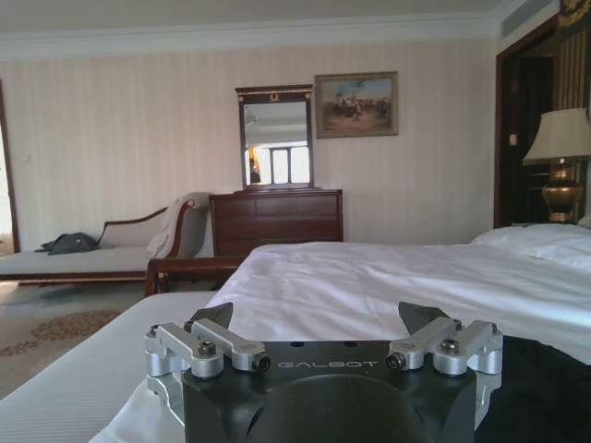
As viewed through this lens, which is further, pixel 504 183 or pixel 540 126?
pixel 504 183

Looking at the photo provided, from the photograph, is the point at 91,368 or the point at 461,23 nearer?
the point at 91,368

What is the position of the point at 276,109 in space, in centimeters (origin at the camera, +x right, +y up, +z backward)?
(-19.7, 113.6, -353.1)

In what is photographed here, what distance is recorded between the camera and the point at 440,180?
3633 mm

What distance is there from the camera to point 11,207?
12.134 ft

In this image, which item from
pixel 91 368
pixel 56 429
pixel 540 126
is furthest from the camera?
pixel 540 126

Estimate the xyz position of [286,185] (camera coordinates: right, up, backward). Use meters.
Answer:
(-0.100, 0.398, -3.610)

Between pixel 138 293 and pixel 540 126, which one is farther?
pixel 138 293

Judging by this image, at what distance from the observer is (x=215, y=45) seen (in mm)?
3530

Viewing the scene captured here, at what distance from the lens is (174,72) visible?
355.7cm

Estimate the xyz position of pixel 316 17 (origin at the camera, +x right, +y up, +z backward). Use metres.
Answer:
(0.182, 1.963, -3.391)

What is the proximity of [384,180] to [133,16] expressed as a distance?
278.1 centimetres

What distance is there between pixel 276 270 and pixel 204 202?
2.020 meters

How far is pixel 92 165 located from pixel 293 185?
2.033 meters

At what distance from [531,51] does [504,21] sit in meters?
0.386

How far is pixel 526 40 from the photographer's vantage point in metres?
2.979

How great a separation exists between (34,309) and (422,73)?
159.53 inches

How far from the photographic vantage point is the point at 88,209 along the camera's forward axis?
12.112ft

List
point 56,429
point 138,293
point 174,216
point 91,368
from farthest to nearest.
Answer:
point 138,293
point 174,216
point 91,368
point 56,429

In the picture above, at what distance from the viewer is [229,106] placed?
141.05 inches

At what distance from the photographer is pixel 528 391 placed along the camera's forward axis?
14.95 inches

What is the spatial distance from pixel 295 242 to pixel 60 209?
8.118 feet

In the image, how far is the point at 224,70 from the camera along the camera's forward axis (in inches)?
139.79
